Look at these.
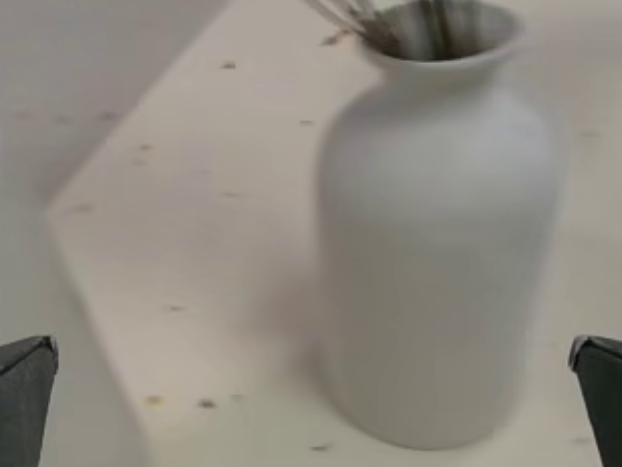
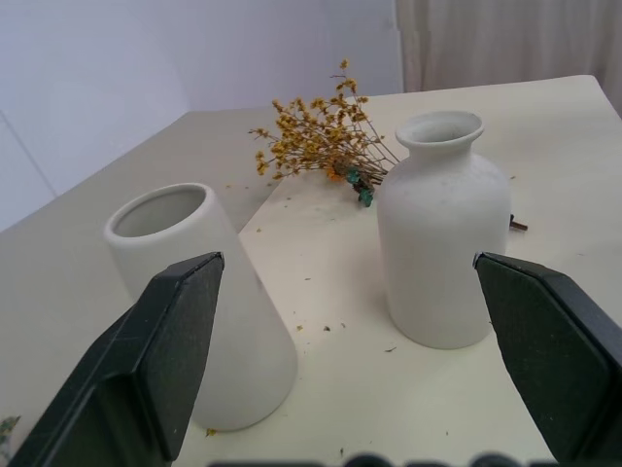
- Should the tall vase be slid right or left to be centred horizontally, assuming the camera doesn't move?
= left
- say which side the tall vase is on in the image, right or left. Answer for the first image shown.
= right
